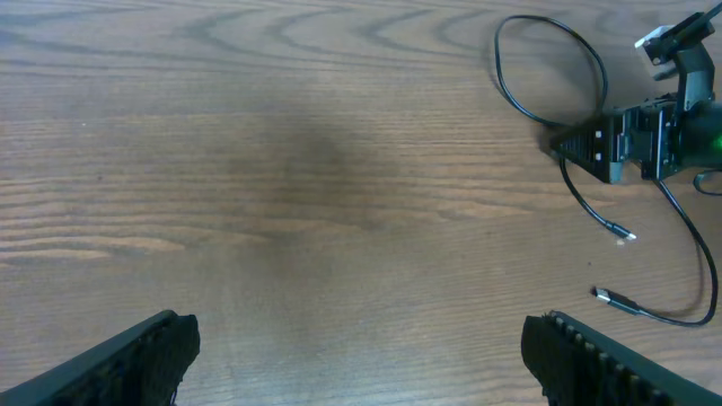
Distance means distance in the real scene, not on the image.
> Find the distance between the spot at (475, 186) and the spot at (149, 34).
39.4 centimeters
> When you look at this photo, can you tell me which of the two, the spot at (410, 265) or the spot at (149, 34), is positioned farther away from the camera that took it?
the spot at (149, 34)
> What's the depth to the spot at (434, 68)?
44.0 centimeters
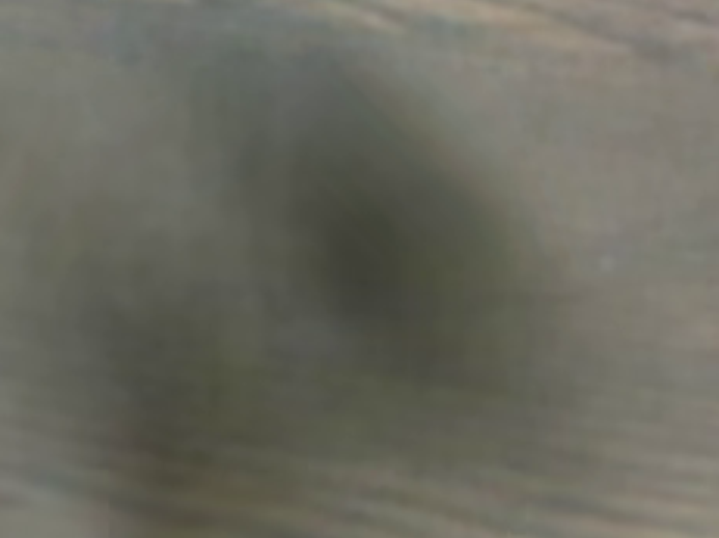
> Find the distance between the spot at (459, 402) and the spot at (552, 107).
11.4 centimeters
> What's the depth to the spot at (692, 185)?
35.4 centimeters
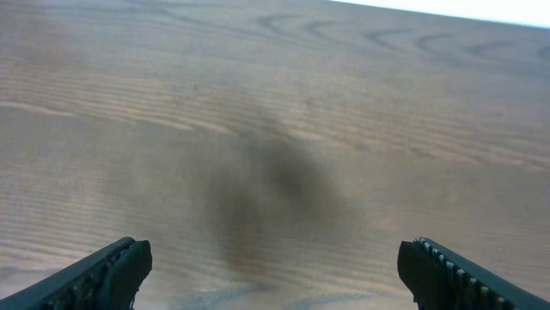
> Find the distance between the spot at (438, 38) and the spot at (467, 288).
58.5 centimeters
> What's the depth to the spot at (25, 263)?
28.5 centimeters
